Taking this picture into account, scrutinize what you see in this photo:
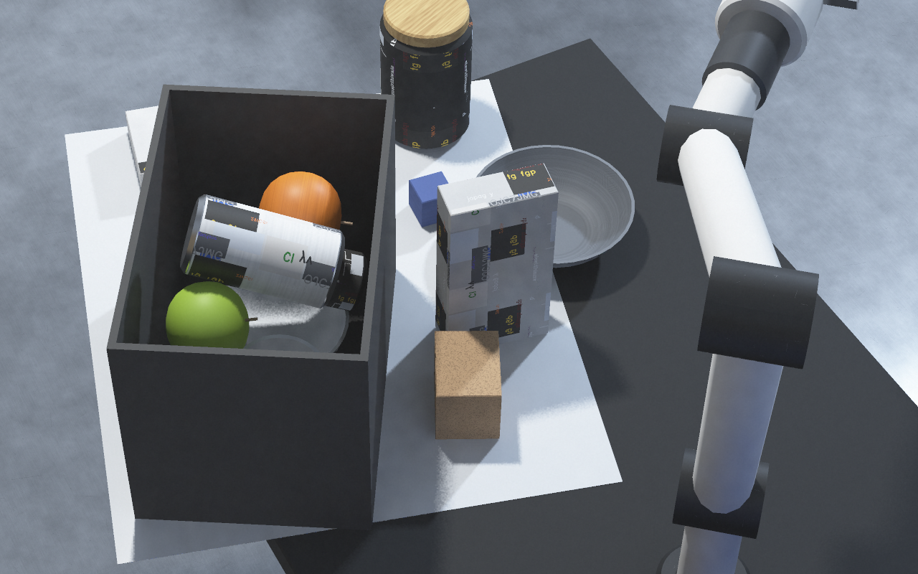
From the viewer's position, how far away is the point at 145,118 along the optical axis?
2.01 m

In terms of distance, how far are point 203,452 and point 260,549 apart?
919 mm

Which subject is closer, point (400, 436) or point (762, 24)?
point (762, 24)

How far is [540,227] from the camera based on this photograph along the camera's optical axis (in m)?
1.76

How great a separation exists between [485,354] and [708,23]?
1.59m

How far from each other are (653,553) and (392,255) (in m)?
0.36

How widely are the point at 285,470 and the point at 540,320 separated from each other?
310mm

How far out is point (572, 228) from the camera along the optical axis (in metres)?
1.95

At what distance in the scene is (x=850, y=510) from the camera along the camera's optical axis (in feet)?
5.71

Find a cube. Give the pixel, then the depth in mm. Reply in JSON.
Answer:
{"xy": [425, 197], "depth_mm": 1936}

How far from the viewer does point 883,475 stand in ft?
5.80

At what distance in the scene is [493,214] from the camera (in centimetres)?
172.8

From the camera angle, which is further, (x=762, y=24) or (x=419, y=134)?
(x=419, y=134)

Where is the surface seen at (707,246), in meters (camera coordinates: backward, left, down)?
(-1.340, -0.163, -0.027)

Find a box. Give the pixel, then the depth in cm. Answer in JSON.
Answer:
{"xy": [496, 253], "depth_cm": 176.6}

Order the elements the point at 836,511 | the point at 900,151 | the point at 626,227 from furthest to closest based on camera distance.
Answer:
the point at 900,151 > the point at 626,227 > the point at 836,511

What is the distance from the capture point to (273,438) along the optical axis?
1.63 meters

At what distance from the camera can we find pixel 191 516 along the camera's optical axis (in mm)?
1716

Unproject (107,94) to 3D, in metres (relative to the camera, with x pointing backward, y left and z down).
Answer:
(-3.103, 0.533, -0.292)
